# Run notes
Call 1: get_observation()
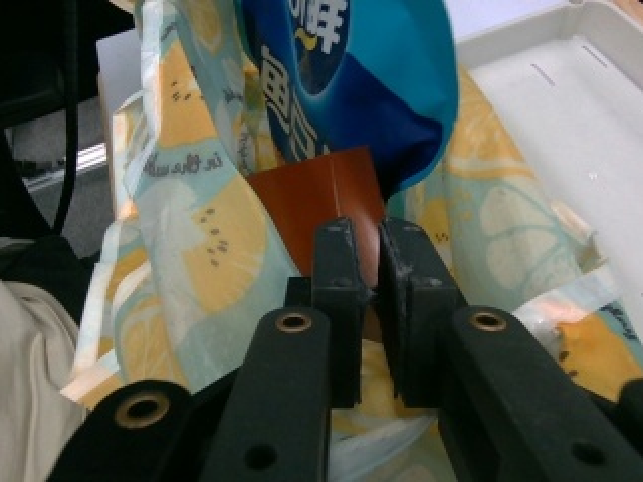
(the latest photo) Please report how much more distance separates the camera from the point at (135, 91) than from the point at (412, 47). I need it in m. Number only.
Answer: 0.362
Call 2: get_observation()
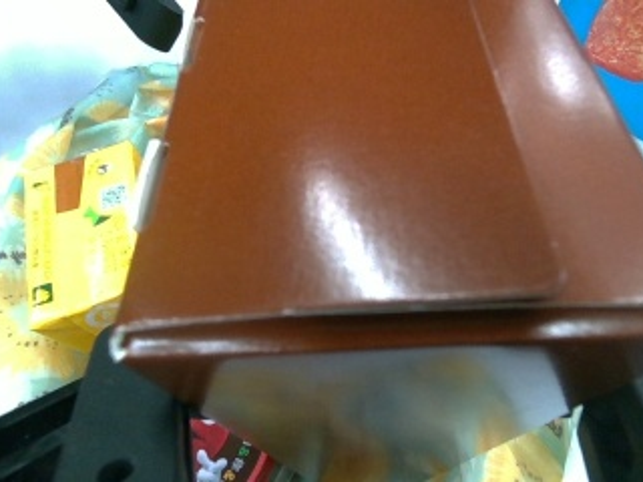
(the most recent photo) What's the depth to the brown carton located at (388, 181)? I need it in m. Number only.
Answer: 0.055
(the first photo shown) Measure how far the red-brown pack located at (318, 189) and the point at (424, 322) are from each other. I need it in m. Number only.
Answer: 0.061
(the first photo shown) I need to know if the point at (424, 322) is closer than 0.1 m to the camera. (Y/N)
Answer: Y
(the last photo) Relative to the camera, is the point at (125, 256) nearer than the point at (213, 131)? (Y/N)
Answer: N
